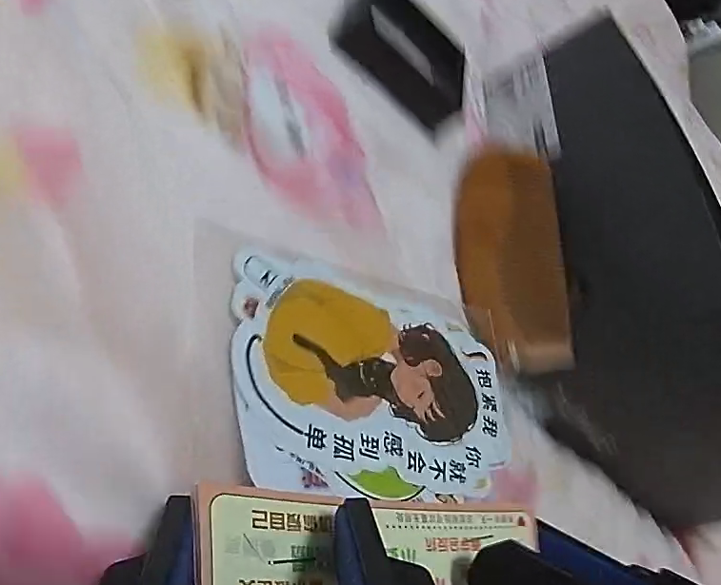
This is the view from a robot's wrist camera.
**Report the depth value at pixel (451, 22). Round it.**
Around 35 cm

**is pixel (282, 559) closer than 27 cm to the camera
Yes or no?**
Yes

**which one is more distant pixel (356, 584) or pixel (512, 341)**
Pixel (512, 341)

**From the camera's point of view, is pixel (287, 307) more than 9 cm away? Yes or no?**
Yes

